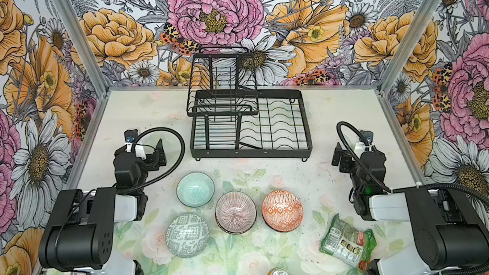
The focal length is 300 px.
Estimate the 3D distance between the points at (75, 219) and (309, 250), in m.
0.61
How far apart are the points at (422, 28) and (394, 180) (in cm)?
60.1
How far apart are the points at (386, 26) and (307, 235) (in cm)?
77.8
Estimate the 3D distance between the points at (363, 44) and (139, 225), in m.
1.00
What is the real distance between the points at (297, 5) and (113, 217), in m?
0.85
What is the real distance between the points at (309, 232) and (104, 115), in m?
0.85
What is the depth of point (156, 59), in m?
1.17
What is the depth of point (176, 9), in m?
1.01
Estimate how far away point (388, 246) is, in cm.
84.2
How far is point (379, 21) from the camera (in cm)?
105.0
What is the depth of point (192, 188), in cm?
92.6
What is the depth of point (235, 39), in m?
1.10
